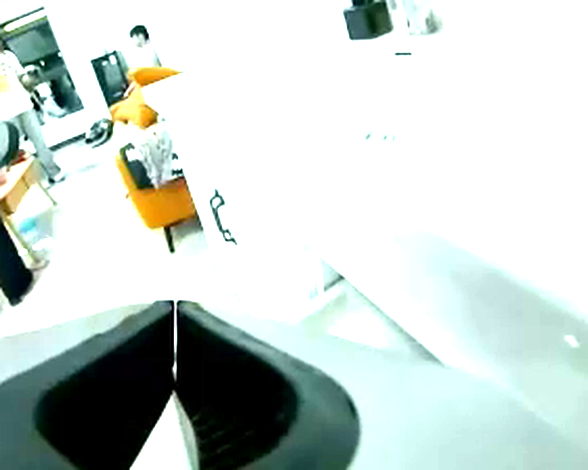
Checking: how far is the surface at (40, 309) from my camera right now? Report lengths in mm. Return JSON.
{"result_mm": 1199}
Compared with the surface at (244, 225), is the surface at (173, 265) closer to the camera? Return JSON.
{"result": false}
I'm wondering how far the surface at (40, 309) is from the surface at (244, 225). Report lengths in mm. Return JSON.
{"result_mm": 1304}
